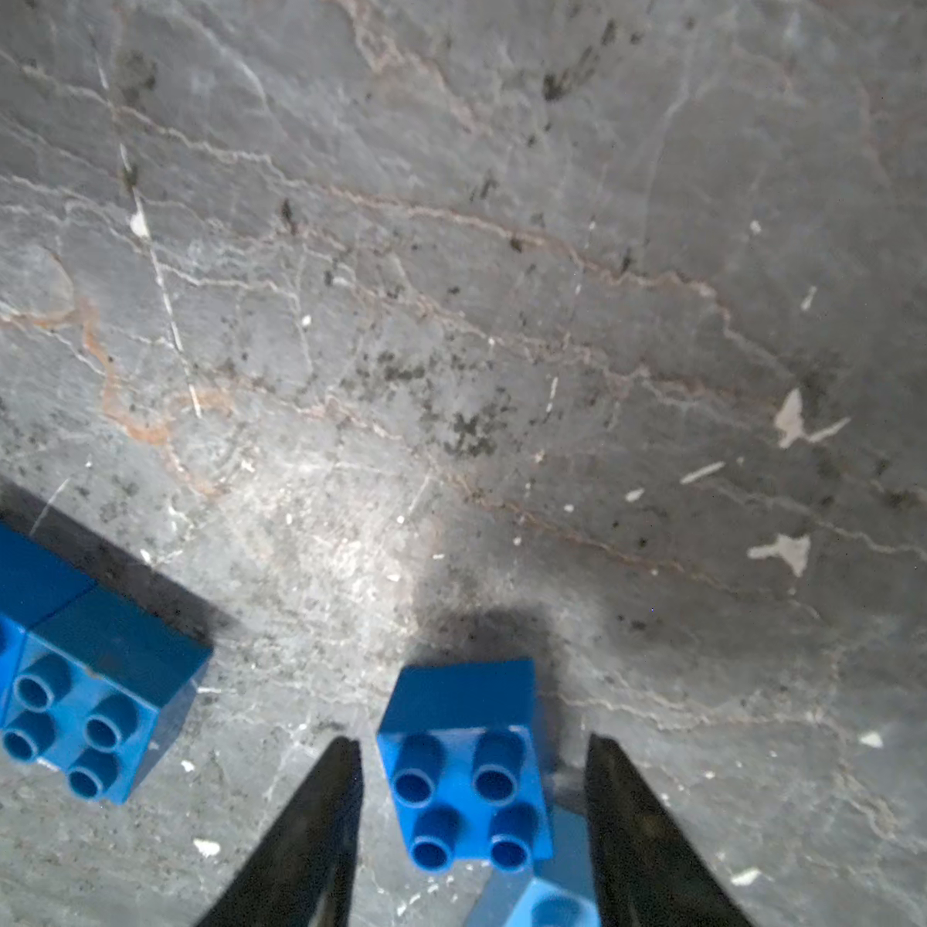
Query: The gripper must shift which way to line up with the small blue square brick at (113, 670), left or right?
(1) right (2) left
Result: 2
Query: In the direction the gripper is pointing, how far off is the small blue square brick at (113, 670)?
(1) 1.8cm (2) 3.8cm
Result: 1
